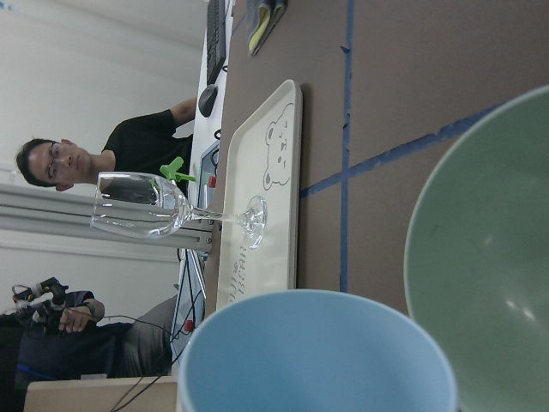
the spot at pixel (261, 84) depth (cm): 59
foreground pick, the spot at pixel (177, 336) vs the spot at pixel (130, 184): spot at pixel (130, 184)
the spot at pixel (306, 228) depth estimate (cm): 41
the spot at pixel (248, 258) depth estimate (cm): 54
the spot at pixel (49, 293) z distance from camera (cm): 120
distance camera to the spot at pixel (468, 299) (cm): 19
